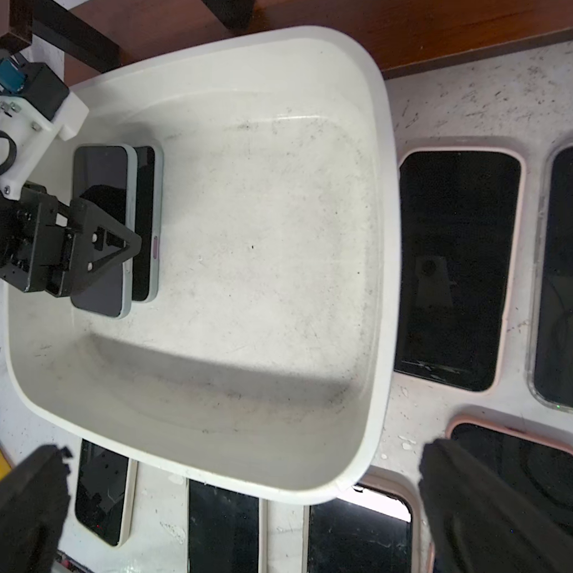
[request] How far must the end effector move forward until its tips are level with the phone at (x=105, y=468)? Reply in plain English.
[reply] Roughly 19.6 centimetres ahead of the tips.
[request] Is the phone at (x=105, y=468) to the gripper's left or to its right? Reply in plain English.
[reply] It's left for the phone at (x=105, y=468).
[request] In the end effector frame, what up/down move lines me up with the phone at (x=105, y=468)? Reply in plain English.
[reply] Go 28.2 centimetres down.
